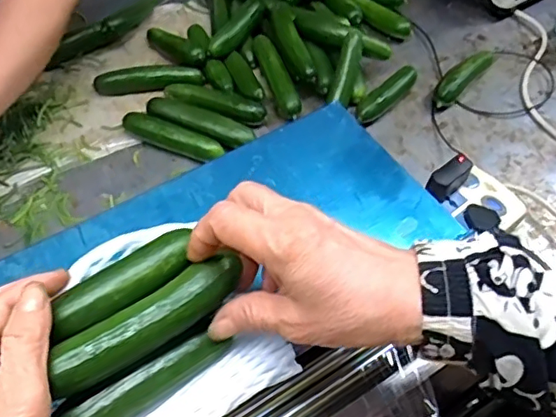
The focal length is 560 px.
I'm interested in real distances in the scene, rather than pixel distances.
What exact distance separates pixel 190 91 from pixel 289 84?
13.0cm

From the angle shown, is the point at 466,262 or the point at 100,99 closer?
the point at 466,262

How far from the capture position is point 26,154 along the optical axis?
0.676 m

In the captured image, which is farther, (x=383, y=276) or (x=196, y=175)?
(x=196, y=175)

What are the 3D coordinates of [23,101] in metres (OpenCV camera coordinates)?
(-0.335, -0.141, 0.723)

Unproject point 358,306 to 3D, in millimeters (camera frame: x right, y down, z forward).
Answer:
(40, 49, 278)

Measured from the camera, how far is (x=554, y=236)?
652mm

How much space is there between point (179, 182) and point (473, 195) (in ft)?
1.173

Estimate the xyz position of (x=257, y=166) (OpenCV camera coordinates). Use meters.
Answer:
(-0.017, -0.035, 0.462)

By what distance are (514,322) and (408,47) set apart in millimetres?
668

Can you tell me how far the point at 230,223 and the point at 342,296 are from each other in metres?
0.071

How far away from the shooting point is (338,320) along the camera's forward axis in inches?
11.13

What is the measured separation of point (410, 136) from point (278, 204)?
0.464 m

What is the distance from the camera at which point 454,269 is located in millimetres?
278

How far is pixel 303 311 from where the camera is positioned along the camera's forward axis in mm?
291

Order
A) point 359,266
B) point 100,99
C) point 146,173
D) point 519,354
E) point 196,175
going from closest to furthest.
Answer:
point 519,354 < point 359,266 < point 196,175 < point 146,173 < point 100,99

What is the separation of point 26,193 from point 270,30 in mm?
400

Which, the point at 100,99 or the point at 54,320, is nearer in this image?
the point at 54,320

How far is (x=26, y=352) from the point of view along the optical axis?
27.3 centimetres

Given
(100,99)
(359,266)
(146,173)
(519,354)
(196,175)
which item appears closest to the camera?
(519,354)

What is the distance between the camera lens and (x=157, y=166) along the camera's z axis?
677mm

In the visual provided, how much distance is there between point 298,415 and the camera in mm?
359
